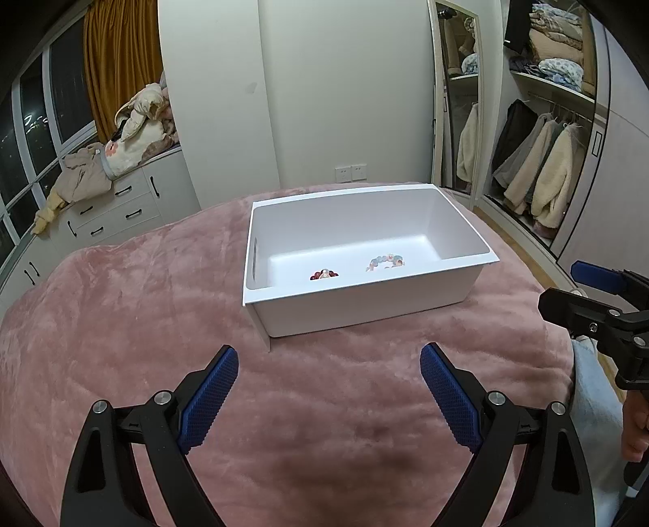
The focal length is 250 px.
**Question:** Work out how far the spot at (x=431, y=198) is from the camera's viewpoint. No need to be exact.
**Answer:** 36 cm, roughly.

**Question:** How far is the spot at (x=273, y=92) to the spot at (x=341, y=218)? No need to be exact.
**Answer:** My estimate is 88 cm.

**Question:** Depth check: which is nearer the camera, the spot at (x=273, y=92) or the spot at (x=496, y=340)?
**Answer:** It looks like the spot at (x=496, y=340) is nearer.

